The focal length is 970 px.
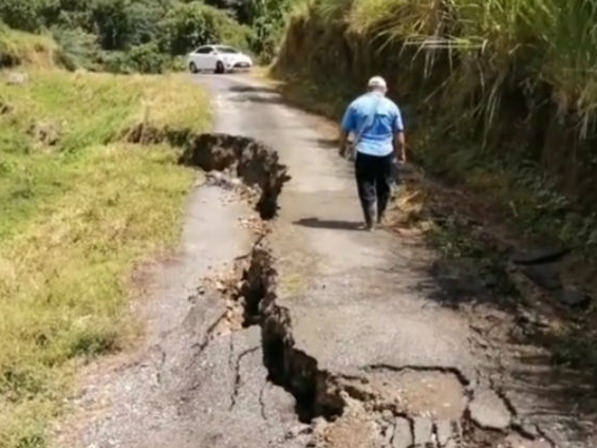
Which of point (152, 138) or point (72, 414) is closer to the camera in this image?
point (72, 414)

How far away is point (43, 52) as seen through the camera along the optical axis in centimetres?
3281

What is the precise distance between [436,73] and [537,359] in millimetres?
7476

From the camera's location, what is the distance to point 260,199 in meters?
13.9

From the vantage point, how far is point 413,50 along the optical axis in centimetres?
1401

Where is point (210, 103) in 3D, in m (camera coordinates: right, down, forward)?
(-2.00, -2.76, 22.02)

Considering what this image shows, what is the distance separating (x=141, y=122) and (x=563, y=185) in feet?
39.1

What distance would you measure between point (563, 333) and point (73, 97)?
20789mm

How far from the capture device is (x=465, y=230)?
938 cm

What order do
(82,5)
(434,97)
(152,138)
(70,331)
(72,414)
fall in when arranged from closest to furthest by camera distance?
(72,414) < (70,331) < (434,97) < (152,138) < (82,5)

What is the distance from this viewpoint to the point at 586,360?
6231 mm

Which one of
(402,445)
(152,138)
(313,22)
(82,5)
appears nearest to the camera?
(402,445)

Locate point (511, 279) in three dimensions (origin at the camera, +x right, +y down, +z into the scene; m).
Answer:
(1.75, 0.46, 7.92)

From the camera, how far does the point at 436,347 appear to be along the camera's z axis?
22.2ft

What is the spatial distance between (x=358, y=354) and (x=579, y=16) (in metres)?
3.32

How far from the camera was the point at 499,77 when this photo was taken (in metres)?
9.97

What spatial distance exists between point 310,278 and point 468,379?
241 centimetres

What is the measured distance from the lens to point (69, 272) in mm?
10361

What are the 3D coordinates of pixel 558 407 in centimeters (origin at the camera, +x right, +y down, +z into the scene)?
(154, 108, 571)

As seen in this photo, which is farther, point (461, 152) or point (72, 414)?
point (461, 152)

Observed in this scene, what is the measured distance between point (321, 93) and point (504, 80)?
37.3ft

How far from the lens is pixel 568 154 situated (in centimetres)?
900

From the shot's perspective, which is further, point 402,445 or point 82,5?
point 82,5
